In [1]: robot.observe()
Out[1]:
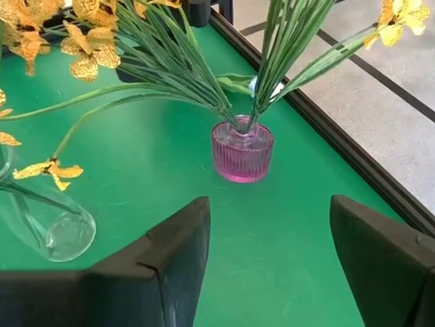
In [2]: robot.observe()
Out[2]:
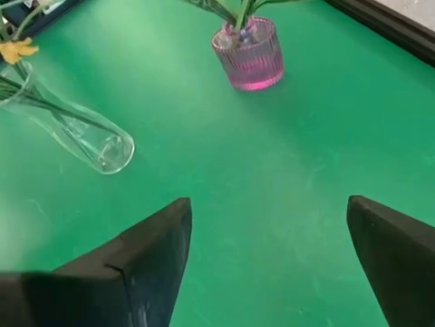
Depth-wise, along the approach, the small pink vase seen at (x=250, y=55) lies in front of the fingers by 22.7 cm.
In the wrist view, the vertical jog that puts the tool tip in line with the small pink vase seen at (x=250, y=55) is 5.2 cm up.
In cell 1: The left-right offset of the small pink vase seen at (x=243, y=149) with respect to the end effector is 0.7 cm to the left.
